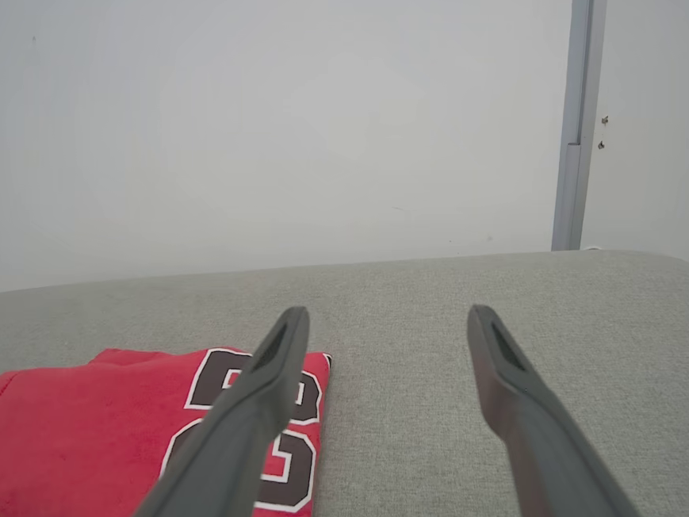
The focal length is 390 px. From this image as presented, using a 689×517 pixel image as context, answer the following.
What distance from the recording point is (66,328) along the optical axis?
0.453 metres

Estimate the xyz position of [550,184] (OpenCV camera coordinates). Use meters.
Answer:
(0.330, -0.118, 0.599)

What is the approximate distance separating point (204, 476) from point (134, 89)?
690mm

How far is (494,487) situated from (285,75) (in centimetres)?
56.7

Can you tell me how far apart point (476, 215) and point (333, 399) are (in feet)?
1.483

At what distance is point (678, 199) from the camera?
24.77 inches

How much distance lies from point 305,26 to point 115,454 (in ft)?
1.787

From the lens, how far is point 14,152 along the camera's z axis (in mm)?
688

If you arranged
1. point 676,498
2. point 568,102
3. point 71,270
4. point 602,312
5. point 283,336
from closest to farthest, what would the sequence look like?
point 283,336 < point 676,498 < point 602,312 < point 568,102 < point 71,270

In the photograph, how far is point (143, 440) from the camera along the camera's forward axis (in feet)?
0.763

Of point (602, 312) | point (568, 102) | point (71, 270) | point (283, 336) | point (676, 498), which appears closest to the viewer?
point (283, 336)

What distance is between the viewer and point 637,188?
2.071 feet

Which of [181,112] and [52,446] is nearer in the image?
[52,446]

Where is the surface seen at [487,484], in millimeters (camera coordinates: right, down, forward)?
(81, 129, 219)

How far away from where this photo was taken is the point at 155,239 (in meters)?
0.733

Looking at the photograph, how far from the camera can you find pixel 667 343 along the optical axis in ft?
0.957

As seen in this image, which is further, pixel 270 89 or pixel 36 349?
pixel 270 89

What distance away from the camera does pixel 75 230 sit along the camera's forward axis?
74.4 centimetres

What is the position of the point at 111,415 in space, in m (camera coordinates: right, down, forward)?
(-0.139, 0.094, 0.247)

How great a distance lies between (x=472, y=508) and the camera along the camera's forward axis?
210 mm

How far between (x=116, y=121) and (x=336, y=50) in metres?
0.370

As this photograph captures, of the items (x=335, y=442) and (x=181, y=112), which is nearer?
(x=335, y=442)

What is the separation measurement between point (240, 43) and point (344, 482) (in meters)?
0.574
